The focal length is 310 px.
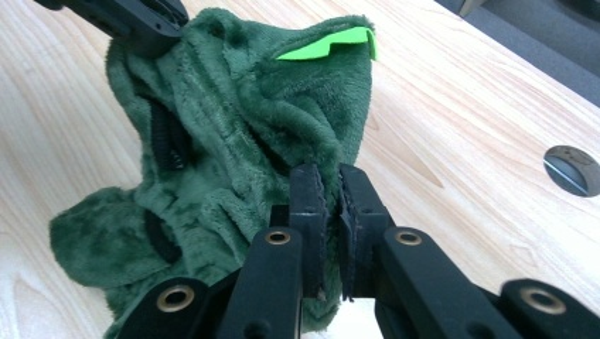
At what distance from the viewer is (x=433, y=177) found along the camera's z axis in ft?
0.829

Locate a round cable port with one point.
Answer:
(576,170)

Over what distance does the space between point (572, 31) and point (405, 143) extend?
1485mm

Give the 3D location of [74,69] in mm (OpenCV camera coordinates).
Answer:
(-214, -95, 290)

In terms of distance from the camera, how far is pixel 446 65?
31.1 centimetres

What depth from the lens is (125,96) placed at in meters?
0.151

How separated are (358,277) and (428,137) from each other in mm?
223

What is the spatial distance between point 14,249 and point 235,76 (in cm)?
21.2

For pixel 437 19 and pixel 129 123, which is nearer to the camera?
pixel 129 123

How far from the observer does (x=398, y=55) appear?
12.40 inches

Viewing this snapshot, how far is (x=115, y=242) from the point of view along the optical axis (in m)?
0.185

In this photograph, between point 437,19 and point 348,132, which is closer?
point 348,132

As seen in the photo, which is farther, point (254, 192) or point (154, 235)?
point (154, 235)

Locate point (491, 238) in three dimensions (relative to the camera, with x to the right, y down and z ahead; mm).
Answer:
(145, 52, 231)

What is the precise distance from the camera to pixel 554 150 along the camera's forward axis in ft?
0.886

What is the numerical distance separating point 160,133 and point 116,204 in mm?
83

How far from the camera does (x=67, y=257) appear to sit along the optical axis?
184mm

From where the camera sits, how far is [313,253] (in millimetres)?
78
